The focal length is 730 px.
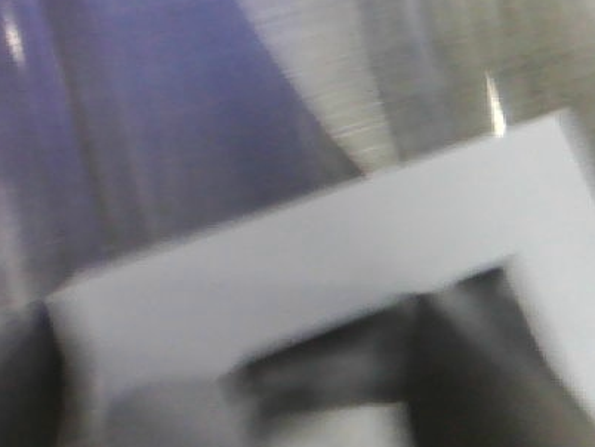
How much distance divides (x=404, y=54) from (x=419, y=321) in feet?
0.34

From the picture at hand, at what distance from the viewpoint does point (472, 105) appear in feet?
0.71

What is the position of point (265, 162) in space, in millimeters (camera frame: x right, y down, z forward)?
(-7, -14, 171)

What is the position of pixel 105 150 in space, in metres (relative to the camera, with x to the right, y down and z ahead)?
(-0.045, -0.017, 0.170)

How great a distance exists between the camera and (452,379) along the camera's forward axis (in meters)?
0.10

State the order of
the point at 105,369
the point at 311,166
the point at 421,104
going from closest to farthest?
the point at 105,369, the point at 311,166, the point at 421,104

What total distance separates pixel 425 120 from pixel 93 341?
11.9cm

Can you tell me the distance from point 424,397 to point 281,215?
0.04 metres

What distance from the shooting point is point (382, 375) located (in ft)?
0.40

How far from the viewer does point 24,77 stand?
0.632 feet

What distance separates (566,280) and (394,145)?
0.199 feet

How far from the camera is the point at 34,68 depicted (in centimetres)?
19.4

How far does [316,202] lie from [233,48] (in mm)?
77

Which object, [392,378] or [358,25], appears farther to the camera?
[358,25]

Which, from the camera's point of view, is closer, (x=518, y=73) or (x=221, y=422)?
(x=221, y=422)

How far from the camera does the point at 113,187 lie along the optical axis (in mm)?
162

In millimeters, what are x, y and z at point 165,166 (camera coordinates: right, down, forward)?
(-31, -13, 167)

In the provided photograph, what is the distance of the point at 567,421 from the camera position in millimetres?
84

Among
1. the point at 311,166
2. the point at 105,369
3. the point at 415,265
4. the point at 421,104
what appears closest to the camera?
the point at 105,369

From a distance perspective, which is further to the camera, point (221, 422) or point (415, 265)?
point (415, 265)

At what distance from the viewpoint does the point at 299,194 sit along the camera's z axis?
182mm

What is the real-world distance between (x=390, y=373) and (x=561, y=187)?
0.06 m

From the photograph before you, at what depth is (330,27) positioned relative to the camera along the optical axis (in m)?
0.19
